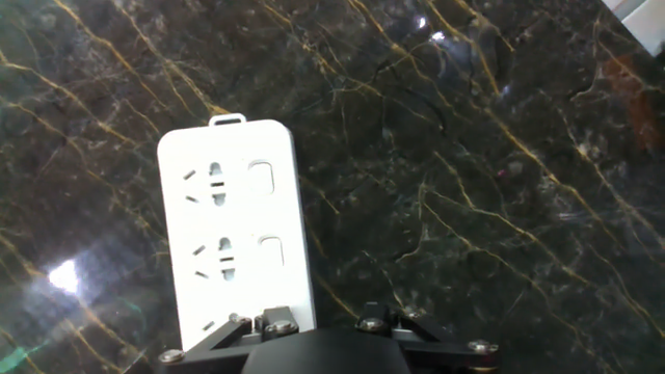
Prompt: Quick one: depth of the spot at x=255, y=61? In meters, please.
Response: 0.281

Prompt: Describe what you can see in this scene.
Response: A white power strip with sockets and switches lies on a dark, glossy, marble-patterned surface with golden veins. Black gripper parts with metal screws show at the bottom edge, covering the lower end of the strip. Bright light reflects off the surface in a few places, and part of a pale object shows in the top right corner.

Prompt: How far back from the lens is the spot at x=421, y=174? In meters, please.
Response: 0.284

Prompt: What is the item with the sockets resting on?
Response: A dark marble-patterned surface

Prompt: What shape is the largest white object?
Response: A rectangle with rounded corners

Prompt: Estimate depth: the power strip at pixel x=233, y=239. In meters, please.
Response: 0.256

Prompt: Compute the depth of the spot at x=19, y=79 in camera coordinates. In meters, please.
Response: 0.278

